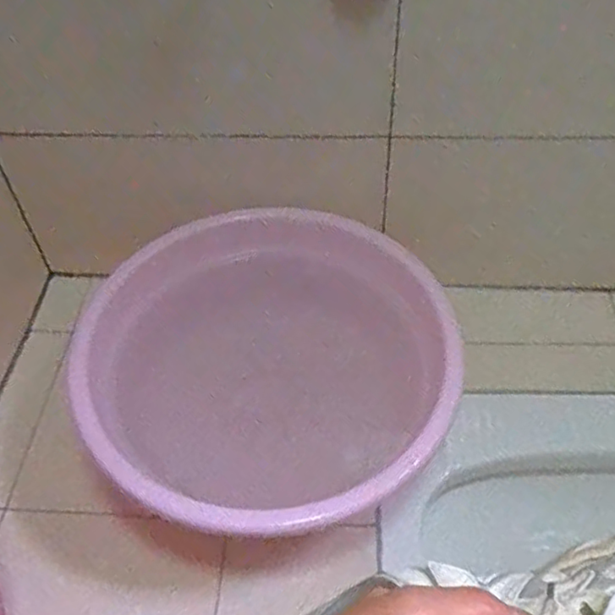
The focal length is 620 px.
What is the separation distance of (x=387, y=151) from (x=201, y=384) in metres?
0.411

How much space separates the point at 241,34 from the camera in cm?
77.5

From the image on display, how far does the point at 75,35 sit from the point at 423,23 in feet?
1.295

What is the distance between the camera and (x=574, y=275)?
97.6cm

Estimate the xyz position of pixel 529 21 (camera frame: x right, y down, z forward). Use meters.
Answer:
(0.280, -0.362, 0.776)

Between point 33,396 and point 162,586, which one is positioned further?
point 33,396

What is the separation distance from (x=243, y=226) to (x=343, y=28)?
0.304 m

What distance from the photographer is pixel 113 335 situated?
79.5 centimetres

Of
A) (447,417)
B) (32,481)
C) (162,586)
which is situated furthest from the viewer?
(32,481)

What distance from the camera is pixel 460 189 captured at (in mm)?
922

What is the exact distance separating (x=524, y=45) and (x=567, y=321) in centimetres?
43.0

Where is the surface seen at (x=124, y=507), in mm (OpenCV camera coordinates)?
(-240, 263, 814)

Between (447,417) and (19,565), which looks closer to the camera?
(447,417)

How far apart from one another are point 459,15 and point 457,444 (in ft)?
1.853

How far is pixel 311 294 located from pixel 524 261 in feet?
1.150

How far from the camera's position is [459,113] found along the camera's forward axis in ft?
2.769

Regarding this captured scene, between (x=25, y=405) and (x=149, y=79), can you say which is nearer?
(x=149, y=79)

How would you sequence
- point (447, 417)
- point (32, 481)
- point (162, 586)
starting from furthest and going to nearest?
point (32, 481) > point (162, 586) > point (447, 417)

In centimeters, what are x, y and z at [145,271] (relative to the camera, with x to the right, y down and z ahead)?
(-22.6, -4.9, 85.8)

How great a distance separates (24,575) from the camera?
764 millimetres

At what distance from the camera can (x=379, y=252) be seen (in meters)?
0.891

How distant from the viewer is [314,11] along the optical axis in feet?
2.442

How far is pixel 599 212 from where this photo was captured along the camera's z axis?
3.022 ft
